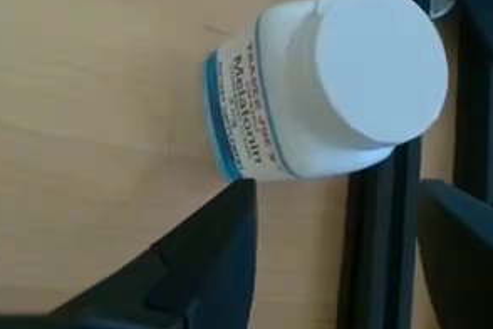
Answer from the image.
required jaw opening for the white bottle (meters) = 0.047
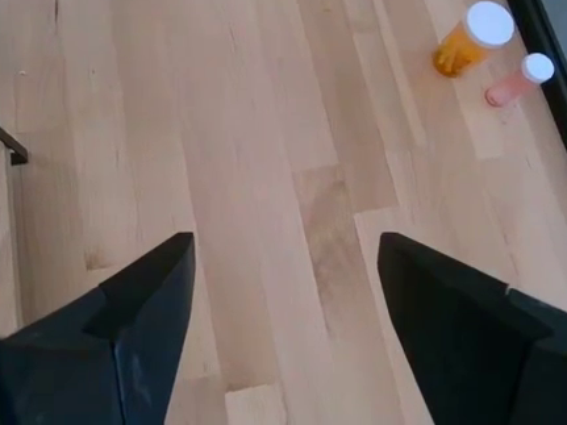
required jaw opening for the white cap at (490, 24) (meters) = 0.045
